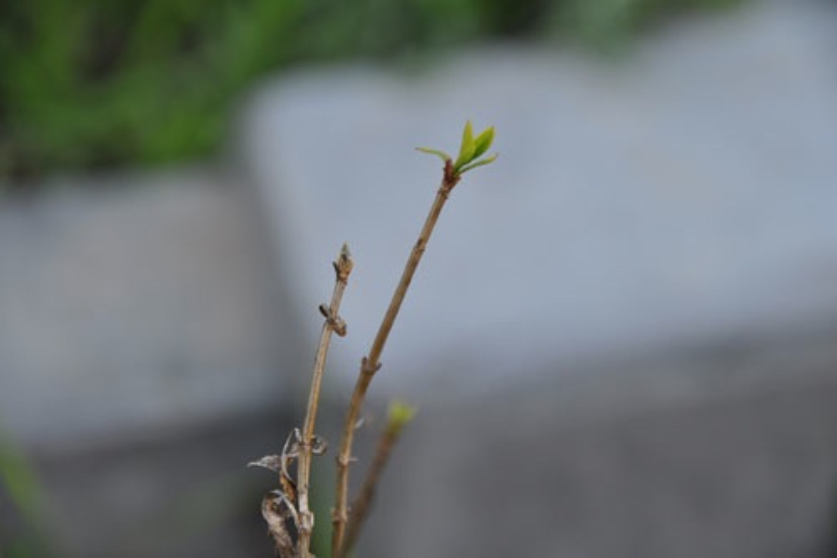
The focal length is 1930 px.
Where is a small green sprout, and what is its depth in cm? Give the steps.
Location: (467, 149)
Endpoints: (422, 151), (492, 139)
Span in pixels = sqrt((492 - 422)^2 + (151 - 139)^2) = 71 px
Actual span: about 1.9 cm
Depth = focal length * actual span / span in pixels = 1930 * 1.9 / 71 = 51.6 cm
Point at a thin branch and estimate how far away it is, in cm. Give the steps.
Location: (375, 471)
Endpoints: (342, 553), (404, 404)
Span in pixels = sqrt((404 - 342)^2 + (553 - 404)^2) = 161 px
Actual span: about 5.1 cm
Depth = focal length * actual span / span in pixels = 1930 * 5.1 / 161 = 61.1 cm
